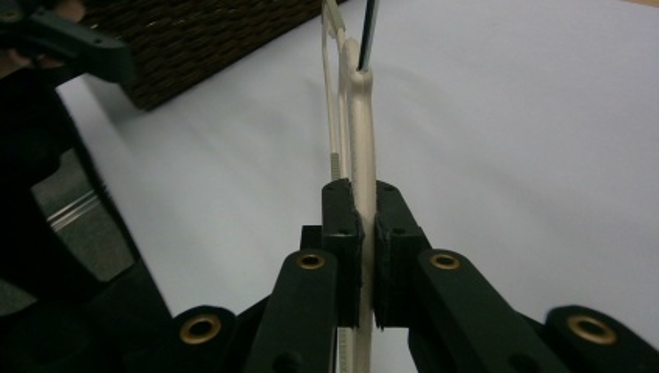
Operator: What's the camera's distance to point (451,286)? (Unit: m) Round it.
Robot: approx. 0.06 metres
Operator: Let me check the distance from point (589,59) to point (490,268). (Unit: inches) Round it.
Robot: approx. 9 inches
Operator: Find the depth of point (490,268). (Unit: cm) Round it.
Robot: approx. 20 centimetres
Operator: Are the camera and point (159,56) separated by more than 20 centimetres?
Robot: yes
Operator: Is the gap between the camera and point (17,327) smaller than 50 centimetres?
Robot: yes
